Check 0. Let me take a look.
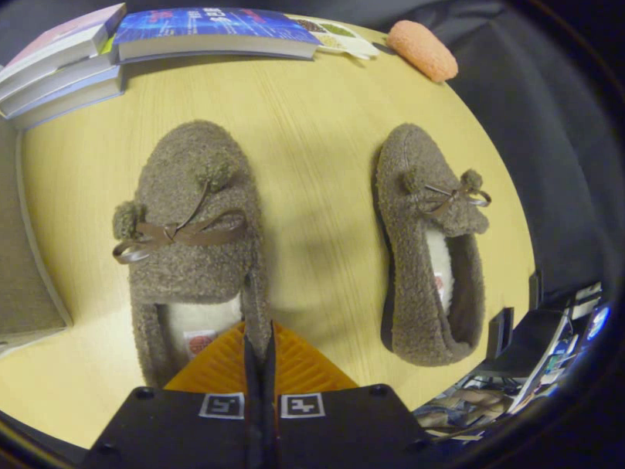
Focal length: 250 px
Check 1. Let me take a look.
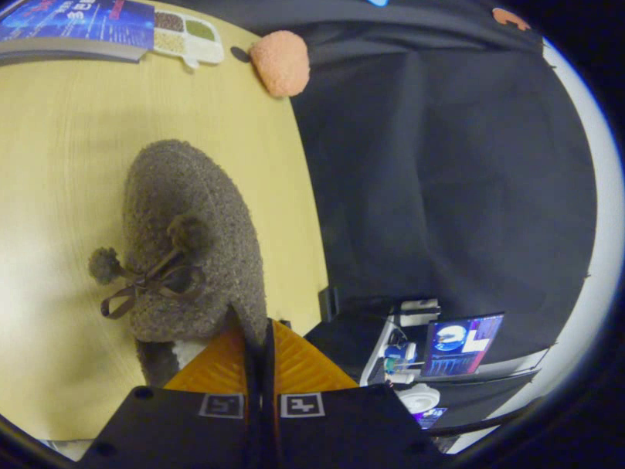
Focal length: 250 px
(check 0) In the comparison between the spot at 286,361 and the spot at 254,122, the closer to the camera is the spot at 286,361.
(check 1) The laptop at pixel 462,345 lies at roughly 28.7 inches from the camera.
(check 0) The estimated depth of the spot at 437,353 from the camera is 5.3 inches.
